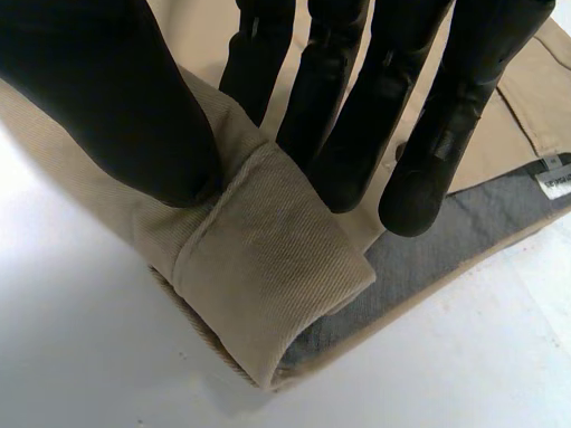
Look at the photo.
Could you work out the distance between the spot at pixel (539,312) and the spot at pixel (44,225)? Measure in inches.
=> Estimated: 8.4 inches.
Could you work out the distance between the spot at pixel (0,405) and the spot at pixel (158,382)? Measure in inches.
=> Estimated: 1.6 inches.
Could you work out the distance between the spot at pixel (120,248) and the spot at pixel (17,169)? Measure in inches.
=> Estimated: 1.6 inches.
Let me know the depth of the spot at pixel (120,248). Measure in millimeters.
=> About 139 millimeters from the camera.
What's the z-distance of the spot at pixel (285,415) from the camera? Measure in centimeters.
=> Around 13.7 centimeters.
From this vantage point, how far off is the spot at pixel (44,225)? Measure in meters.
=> About 0.133 meters.
